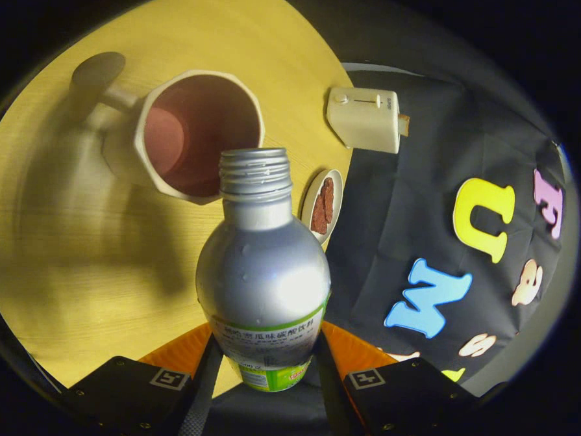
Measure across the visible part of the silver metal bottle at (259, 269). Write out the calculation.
True size ≈ 5.7 cm
Edge pixels: (197, 269), (328, 269)
Size in the image = 328 - 197 = 131 px
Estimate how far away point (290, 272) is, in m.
0.079
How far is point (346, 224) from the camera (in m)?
0.717
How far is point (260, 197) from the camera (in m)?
0.075
